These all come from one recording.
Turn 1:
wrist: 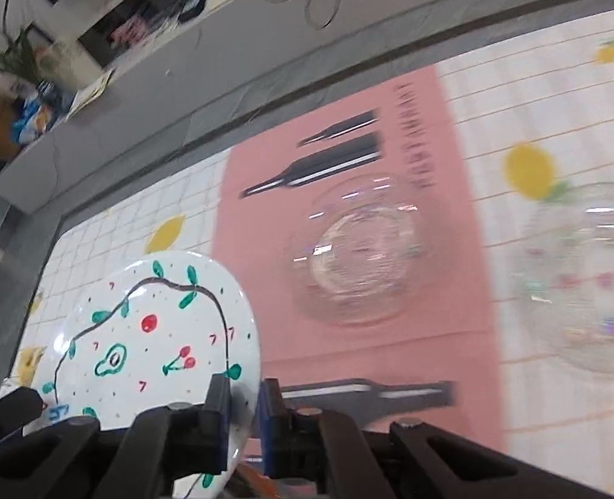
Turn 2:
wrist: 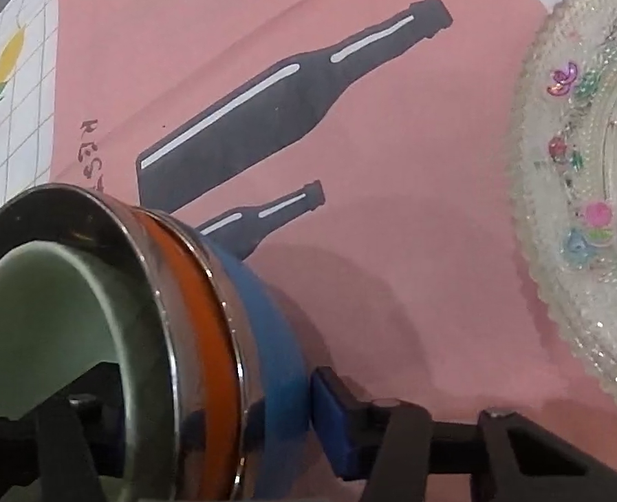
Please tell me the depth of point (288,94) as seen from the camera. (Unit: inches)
around 9 inches
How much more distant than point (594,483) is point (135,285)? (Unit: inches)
around 2 inches
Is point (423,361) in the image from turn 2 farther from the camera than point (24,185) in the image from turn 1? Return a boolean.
false
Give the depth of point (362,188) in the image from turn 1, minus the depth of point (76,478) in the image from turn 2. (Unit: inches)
15 inches
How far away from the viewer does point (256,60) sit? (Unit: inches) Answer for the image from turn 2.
around 9 inches
